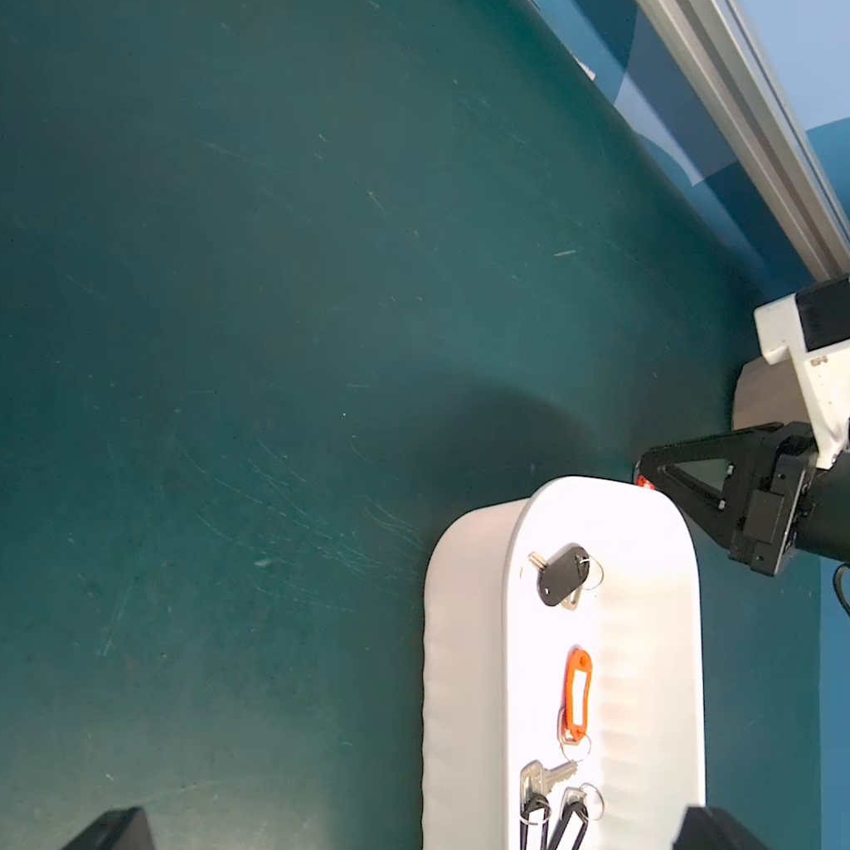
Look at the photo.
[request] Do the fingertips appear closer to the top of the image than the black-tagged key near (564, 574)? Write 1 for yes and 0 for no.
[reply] 0
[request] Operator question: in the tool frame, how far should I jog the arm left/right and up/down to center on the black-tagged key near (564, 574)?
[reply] 3.3 in to the right / 3.8 in down
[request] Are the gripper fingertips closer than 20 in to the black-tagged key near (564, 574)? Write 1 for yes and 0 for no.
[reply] 1
